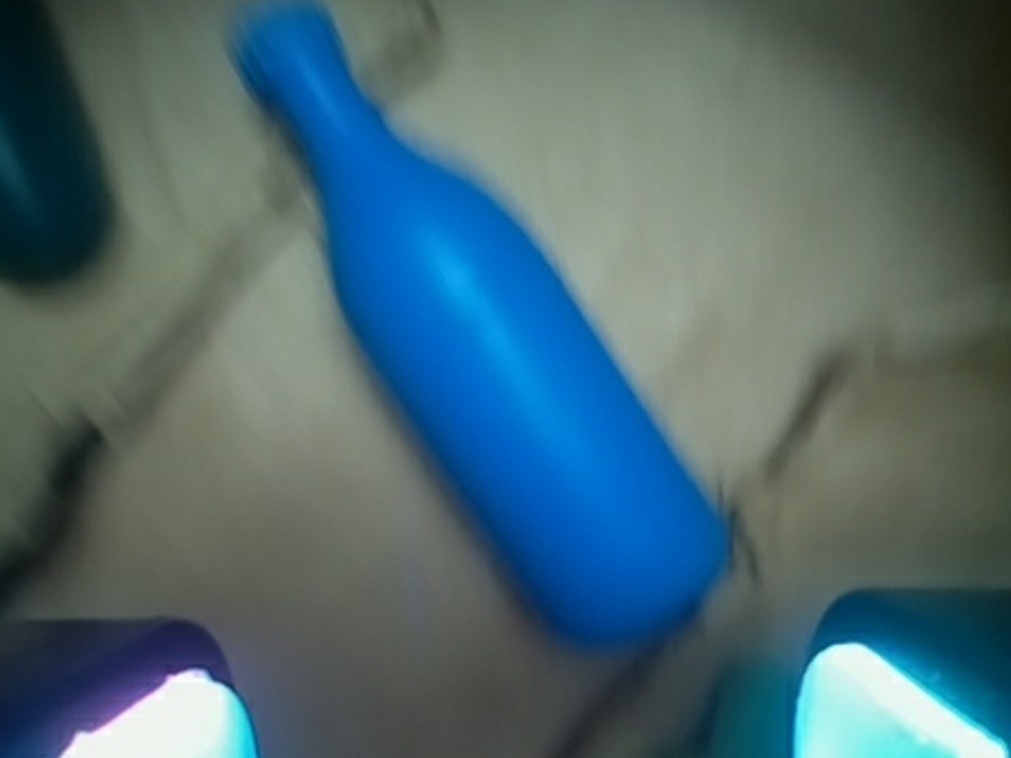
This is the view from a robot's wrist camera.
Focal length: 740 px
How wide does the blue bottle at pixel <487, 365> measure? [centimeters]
3.1
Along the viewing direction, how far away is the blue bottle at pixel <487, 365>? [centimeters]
10.7
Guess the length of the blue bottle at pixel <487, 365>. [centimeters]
11.0
